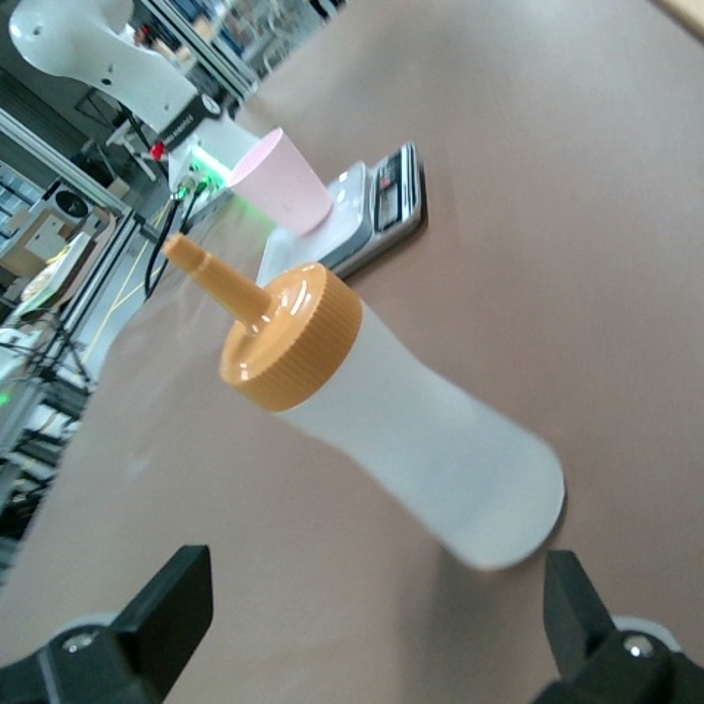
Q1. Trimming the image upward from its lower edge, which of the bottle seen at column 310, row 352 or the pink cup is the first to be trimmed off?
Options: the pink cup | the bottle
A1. the bottle

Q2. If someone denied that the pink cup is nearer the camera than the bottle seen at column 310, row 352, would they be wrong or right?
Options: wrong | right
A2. right

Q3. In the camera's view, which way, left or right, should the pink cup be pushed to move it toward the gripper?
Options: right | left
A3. right

